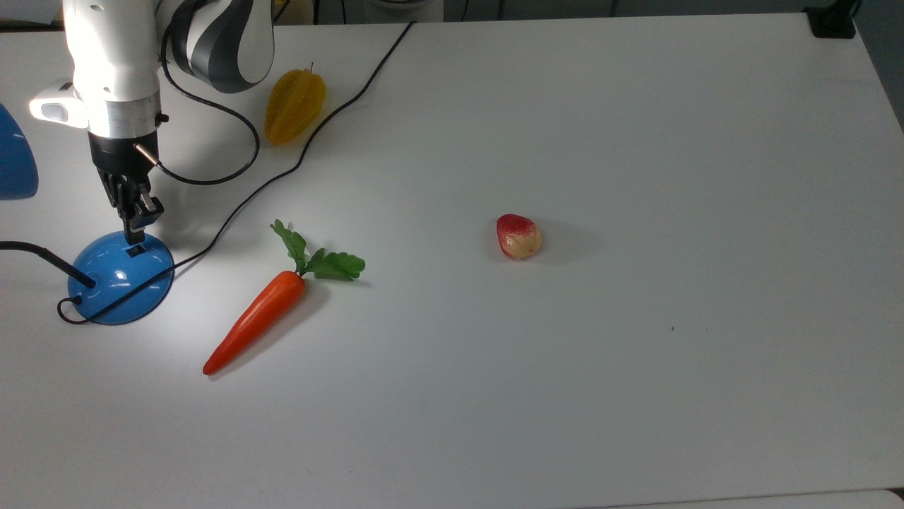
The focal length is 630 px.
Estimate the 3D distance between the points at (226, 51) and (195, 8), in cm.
6.1
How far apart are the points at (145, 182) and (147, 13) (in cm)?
20.8
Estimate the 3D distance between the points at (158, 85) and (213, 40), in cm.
9.4
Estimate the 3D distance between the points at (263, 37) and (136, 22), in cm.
12.9
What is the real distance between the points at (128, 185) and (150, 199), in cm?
3.1
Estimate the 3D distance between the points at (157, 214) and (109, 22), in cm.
24.3
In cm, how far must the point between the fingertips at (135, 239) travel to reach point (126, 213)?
6.4
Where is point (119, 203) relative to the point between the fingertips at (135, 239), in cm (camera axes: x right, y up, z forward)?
0.3, 4.5, -4.8
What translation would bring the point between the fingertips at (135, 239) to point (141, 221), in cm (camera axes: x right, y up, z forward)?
4.3, 2.0, -7.1
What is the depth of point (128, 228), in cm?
83.1
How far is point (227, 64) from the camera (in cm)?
69.7
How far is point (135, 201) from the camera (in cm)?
78.4
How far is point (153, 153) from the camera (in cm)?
76.2
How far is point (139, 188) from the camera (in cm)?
77.1
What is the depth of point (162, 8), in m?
0.699
